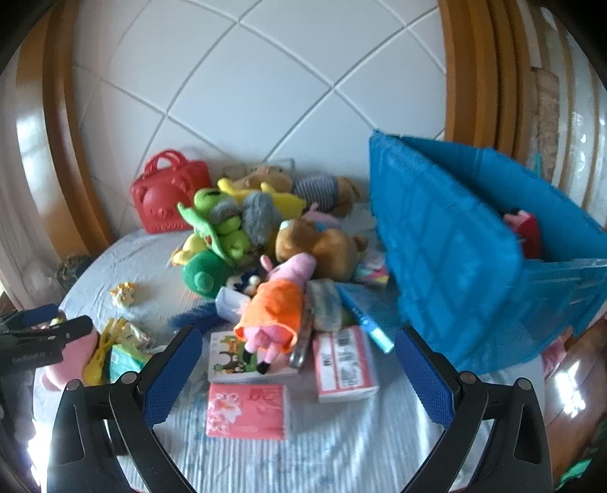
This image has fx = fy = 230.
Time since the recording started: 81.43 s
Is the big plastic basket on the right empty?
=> No, there is something reddish-pink inside it.
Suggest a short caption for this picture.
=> A pile of soft toys beside a blue basket
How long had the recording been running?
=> The recording had been running for 81.43 s.
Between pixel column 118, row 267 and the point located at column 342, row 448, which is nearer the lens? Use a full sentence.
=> Measured from the camera, the closer of the point located at column 342, row 448 and pixel column 118, row 267 is the point located at column 342, row 448.
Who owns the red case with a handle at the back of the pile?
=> The photo can't show who owns the red case.
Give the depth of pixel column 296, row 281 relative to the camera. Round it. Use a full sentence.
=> The camera is separated from pixel column 296, row 281 by 0.41 metres.
